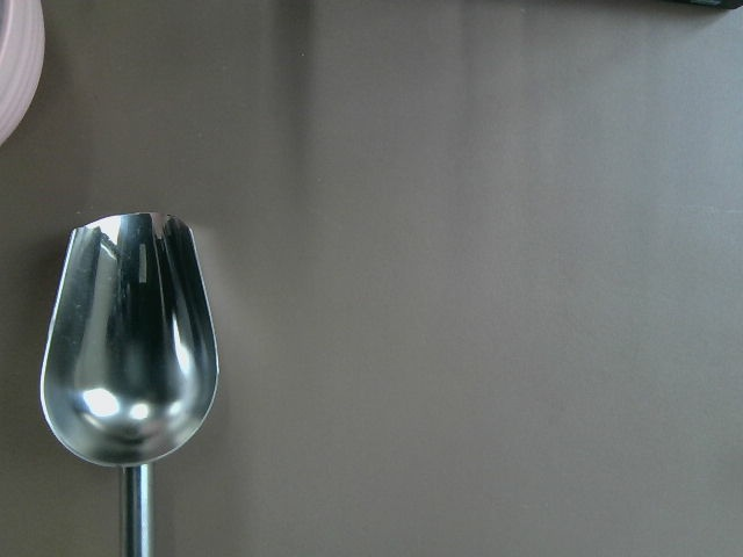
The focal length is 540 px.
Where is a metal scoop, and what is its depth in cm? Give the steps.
Position in the image: (130, 370)
Edges: (43, 367), (212, 397)
Span in pixels = √((212 − 43)² + (397 − 367)²) = 172 px
Real span ≈ 9.7 cm
Depth = focal length × real span / span in pixels = 540 × 9.7 / 172 = 30.5 cm
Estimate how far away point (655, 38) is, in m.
0.377
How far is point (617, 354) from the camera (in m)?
0.381
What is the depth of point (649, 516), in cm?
38.6
